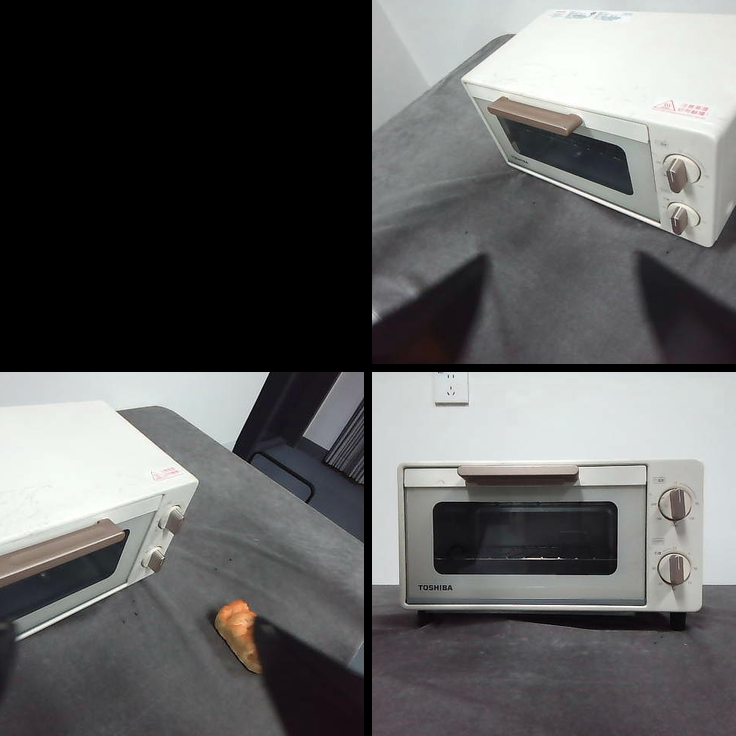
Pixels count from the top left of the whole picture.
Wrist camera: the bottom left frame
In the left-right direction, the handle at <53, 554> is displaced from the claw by 7.1 cm left.
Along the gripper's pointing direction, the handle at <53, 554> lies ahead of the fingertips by 19.0 cm.
